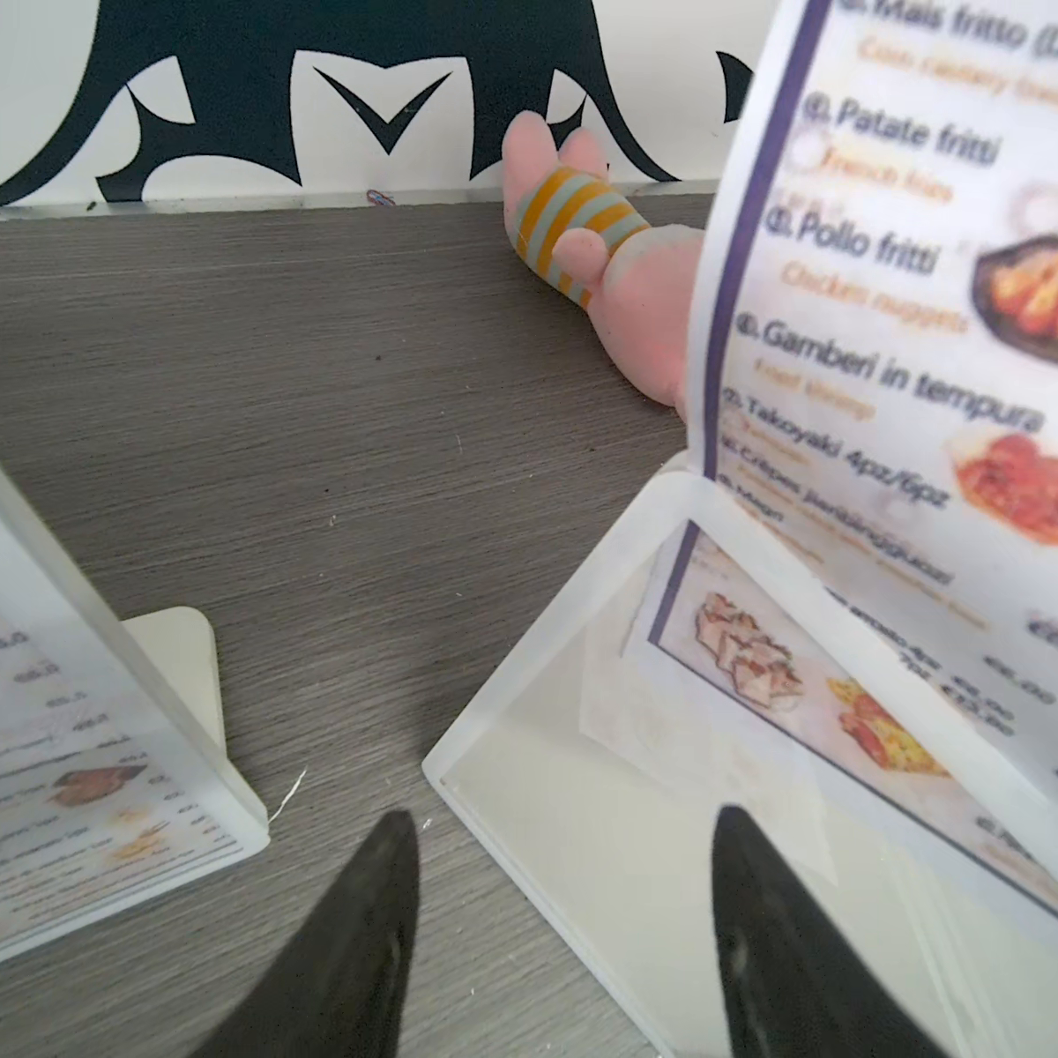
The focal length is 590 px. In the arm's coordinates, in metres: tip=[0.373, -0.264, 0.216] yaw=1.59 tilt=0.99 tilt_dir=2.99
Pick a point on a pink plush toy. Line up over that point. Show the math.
Pink plush toy: pixel (599, 248)
Spot straight below the gripper: (448, 850)
Error right in the picture ≈ 0.056 m
Error up in the picture ≈ 0.284 m
Picture right, in the arm's axes = (cos(yaw), sin(yaw)) = (cos(1.59), sin(1.59)) = (-0.019, 1.000)
Picture up, in the arm's axes = (-sin(yaw), cos(yaw)) = (-1.000, -0.019)
Move = error right × picture right + error up × picture up = 0.056 × (-0.019, 1.000) + 0.284 × (-1.000, -0.019) = (-0.285, 0.051) m
New position = tip + move = (0.373, -0.264) + (-0.285, 0.051) = (0.088, -0.213) m
Length of the move = √((-0.285)² + 0.051²) = 0.290 m
Lined up before the move (within 0.02 m)? 0.290 ≥ 0.02, so no
